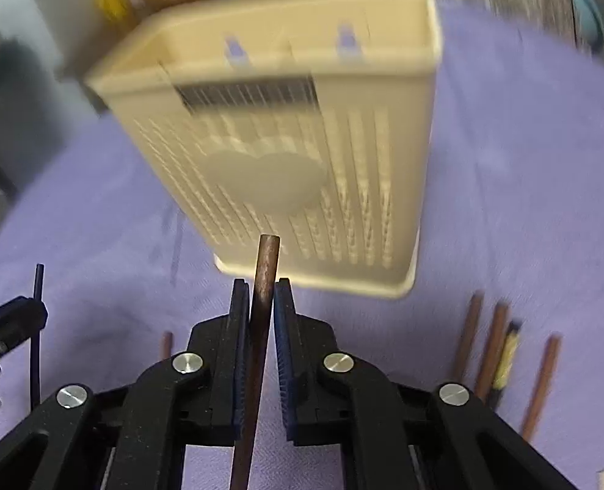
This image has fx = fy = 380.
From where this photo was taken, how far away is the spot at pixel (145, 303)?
0.248 m
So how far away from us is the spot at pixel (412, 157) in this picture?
0.118 m
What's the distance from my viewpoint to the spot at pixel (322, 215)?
0.157 m
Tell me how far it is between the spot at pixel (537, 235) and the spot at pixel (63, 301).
0.357 m
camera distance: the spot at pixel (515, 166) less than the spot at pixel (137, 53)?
no
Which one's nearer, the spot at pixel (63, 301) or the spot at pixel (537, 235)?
the spot at pixel (537, 235)
